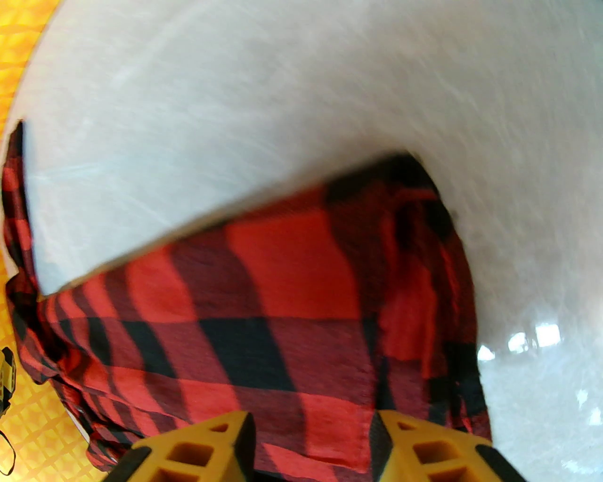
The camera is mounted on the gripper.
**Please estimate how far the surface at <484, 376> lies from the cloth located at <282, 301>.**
The Euclidean distance from the surface at <484, 376> to the cloth located at <282, 301> measures 8.1 cm.

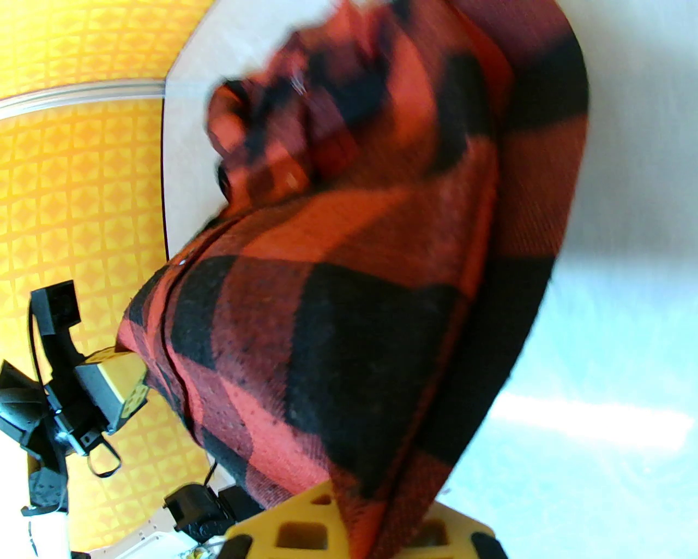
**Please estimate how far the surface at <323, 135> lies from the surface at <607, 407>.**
The Euclidean distance from the surface at <323, 135> to the surface at <607, 407> measures 21.3 cm.

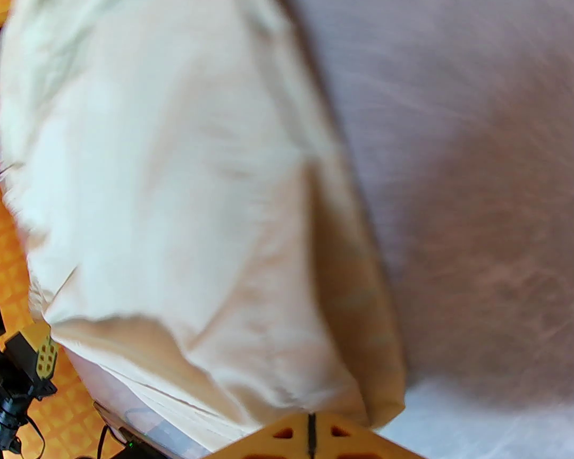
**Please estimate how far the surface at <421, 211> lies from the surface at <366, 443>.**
The Euclidean distance from the surface at <421, 211> to the surface at <366, 443> measures 5.6 cm.

